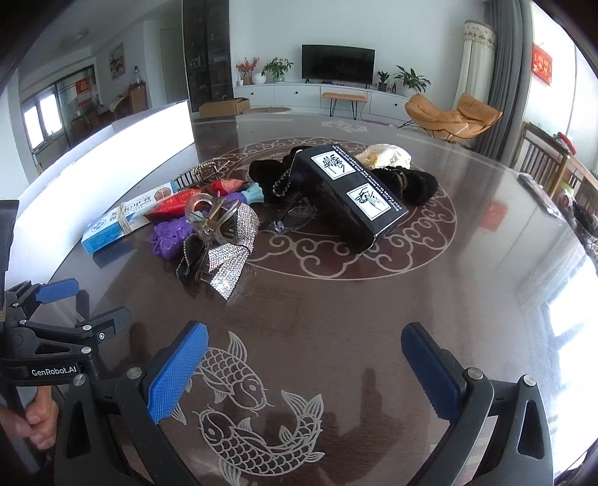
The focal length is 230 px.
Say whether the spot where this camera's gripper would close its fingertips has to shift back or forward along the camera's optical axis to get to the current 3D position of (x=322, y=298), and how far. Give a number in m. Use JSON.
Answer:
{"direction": "forward", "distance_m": 0.034}

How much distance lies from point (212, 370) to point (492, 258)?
28.6 cm

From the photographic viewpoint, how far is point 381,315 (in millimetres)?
153

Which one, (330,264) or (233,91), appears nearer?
(330,264)

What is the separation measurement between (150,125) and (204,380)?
0.393 metres

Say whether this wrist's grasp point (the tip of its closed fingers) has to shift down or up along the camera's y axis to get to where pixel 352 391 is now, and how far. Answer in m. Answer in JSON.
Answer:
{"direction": "down", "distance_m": 0.045}

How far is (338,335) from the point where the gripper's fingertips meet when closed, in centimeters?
3.2

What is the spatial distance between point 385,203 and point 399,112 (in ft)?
8.959

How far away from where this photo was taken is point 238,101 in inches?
88.40

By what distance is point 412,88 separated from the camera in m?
1.915

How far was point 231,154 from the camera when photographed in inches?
13.41

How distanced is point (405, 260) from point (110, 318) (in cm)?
24.0

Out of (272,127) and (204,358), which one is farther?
(272,127)

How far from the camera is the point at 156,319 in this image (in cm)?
14.6

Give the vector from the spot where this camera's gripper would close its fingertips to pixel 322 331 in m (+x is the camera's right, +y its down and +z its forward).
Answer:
(0.012, 0.014, 0.017)

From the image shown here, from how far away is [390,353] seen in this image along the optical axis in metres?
0.134

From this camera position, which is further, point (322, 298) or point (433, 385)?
point (322, 298)

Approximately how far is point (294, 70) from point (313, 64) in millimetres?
263

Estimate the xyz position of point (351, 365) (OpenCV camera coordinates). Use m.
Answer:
(0.031, 0.069, 0.130)

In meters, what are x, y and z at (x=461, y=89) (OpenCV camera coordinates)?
(1.775, -1.855, 1.577)

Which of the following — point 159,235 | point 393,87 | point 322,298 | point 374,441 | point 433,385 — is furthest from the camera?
point 393,87

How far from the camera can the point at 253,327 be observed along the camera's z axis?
5.80 inches

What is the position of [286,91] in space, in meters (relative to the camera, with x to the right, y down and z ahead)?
(-0.192, -1.981, 2.268)

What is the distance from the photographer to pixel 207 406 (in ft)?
0.358

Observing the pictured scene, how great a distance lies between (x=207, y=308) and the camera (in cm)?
15.5

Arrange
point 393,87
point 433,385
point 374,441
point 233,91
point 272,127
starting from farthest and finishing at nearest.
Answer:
1. point 233,91
2. point 393,87
3. point 272,127
4. point 374,441
5. point 433,385

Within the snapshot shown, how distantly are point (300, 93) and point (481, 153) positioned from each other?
7.289 ft
